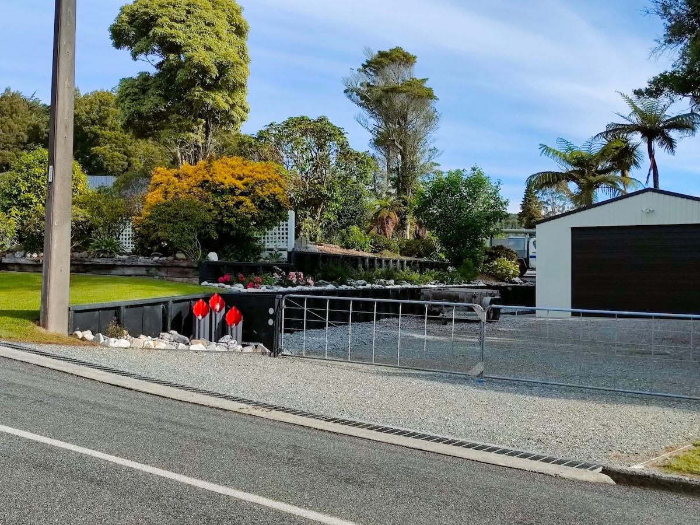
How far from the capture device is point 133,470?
4.62 m

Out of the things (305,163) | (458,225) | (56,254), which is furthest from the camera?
(458,225)

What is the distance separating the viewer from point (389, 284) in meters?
22.2

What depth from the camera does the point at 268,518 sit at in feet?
12.8

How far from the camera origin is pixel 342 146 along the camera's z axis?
932 inches

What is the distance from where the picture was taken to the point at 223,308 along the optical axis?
12742 millimetres

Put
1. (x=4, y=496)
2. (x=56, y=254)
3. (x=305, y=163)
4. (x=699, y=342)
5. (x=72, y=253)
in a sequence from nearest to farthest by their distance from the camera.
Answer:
(x=4, y=496), (x=699, y=342), (x=56, y=254), (x=72, y=253), (x=305, y=163)

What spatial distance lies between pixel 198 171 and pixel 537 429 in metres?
15.0

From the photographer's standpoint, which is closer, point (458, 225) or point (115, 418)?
point (115, 418)

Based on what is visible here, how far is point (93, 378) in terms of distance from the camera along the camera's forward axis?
7.78 m

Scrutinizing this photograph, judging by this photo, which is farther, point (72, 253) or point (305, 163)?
point (305, 163)

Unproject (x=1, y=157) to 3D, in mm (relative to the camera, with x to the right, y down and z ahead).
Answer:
(-26805, -8053, 50562)

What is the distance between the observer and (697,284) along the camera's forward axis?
1988 cm

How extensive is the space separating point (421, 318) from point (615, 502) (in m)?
7.01

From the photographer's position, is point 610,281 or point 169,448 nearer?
point 169,448

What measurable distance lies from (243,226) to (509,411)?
42.8 feet

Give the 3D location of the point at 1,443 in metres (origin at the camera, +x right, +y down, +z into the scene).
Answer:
(-2.70, 1.40, 5.09)

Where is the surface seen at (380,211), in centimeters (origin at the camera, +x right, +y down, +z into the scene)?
(168, -279, 3600)

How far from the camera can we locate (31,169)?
20.2 m

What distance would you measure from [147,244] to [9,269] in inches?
153

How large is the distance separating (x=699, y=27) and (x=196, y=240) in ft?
45.1

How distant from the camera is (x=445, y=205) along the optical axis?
29.2m

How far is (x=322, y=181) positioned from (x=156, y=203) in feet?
22.6
